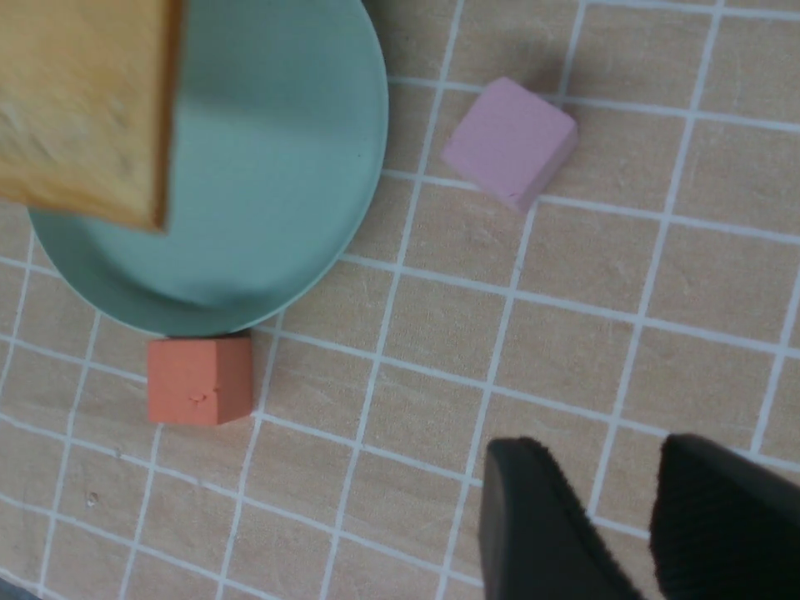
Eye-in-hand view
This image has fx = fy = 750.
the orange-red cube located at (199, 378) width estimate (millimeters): 48
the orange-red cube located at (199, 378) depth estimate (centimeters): 31.9
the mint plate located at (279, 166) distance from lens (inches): 13.5
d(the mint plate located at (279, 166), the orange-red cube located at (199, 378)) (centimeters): 10.3
